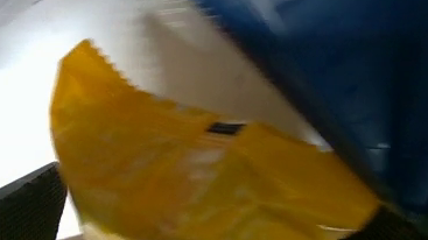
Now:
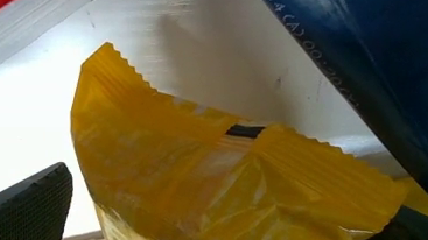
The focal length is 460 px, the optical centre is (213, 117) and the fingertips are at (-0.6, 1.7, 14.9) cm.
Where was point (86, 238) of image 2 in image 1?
out of view
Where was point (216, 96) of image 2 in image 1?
[196, 93]
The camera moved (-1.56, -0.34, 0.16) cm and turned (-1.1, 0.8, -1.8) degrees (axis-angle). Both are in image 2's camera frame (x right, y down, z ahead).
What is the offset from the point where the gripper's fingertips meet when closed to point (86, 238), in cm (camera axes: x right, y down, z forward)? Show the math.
Same point in image 1: out of view, so can't triangulate
Estimated depth ~ 20.9 cm
Right of the camera = (x - centre x) * depth / focal length = (86 - 213) * 20.9 / 460 = -5.8 cm
Down from the camera = (y - centre y) * depth / focal length = (238 - 117) * 20.9 / 460 = 5.5 cm
Offset = (right, down, depth) - fingertips = (-5.8, 5.5, 20.9) - (-0.6, 1.7, 14.9) = (-5.2, 3.8, 6.0) cm
Would closing now pinch that exact spot? no
